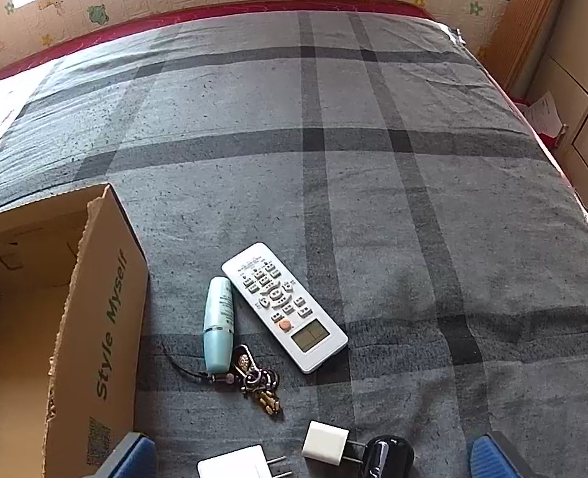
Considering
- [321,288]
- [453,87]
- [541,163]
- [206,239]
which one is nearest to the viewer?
[321,288]

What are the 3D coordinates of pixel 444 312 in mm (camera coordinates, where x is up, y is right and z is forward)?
(-63, 138, 328)

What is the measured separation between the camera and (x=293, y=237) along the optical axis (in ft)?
1.29

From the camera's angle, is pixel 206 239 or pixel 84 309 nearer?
pixel 84 309

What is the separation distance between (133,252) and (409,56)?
64.4 cm

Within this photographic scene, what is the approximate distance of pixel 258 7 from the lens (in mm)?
1041

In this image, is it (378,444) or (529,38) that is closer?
(378,444)

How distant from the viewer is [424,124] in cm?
53.5

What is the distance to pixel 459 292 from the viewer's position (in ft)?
1.10

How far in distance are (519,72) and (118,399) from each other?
1.55m

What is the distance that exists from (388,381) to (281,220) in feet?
0.66

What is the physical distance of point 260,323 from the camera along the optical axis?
0.33 metres

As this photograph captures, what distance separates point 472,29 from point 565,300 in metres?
1.27

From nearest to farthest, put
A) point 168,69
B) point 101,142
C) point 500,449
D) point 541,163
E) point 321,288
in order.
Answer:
point 500,449, point 321,288, point 541,163, point 101,142, point 168,69

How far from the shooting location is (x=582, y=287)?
333mm

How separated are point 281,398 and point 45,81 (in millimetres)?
912

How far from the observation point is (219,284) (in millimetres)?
342

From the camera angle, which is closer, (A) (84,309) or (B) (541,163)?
(A) (84,309)

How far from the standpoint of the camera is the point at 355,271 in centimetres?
36.0

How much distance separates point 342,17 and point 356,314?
778 millimetres

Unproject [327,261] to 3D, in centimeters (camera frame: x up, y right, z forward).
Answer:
(-2.2, 3.3, 37.1)

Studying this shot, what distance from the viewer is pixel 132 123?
0.56 meters

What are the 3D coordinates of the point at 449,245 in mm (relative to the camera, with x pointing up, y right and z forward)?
(-2, 161, 380)
